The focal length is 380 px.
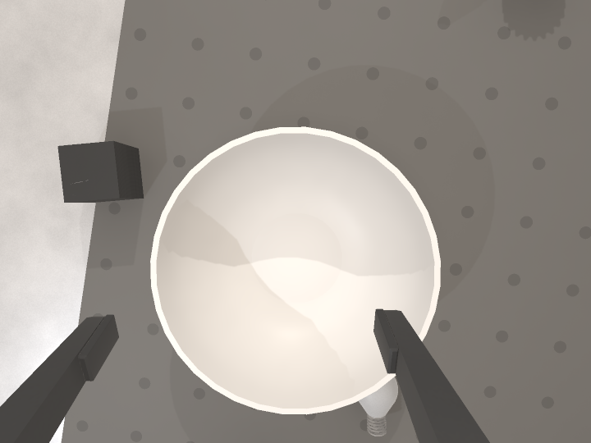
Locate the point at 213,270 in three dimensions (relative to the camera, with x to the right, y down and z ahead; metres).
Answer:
(-0.049, 0.030, 0.232)

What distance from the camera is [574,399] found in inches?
9.62

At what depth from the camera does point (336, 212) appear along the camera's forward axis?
237 mm

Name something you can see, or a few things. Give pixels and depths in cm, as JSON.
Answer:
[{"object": "bowl", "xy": [292, 268], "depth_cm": 24.1}, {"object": "bulb", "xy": [379, 407], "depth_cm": 22.3}, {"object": "block", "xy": [100, 172], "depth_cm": 21.4}]

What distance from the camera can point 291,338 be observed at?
235mm

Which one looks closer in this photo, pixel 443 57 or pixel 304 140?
pixel 304 140

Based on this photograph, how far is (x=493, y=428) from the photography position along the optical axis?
0.247 m

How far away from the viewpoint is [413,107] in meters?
0.238

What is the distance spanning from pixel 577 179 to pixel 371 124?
0.430 ft

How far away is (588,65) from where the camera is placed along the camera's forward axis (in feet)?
0.764

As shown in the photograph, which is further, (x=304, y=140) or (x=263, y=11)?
(x=263, y=11)

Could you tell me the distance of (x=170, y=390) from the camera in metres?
0.253

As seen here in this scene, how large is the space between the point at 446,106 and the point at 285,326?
0.555 ft

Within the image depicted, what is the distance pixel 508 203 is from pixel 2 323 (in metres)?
0.338

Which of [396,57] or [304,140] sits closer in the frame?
[304,140]

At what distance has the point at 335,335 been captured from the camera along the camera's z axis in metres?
0.232

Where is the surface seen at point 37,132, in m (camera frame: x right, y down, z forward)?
(-0.167, -0.058, 0.249)

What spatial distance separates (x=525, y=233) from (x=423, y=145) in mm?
84
